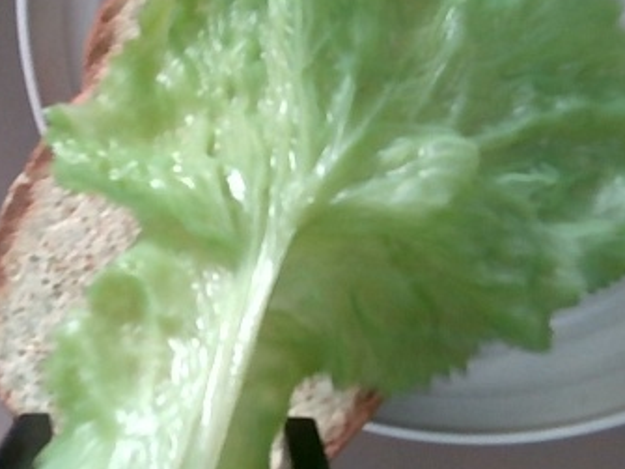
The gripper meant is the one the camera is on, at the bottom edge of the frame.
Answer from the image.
Looking through the wrist camera, the vertical separation between the gripper's forward line and the green lettuce leaf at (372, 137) is 2.8 inches up.
To center on the green lettuce leaf, the arm must translate right.
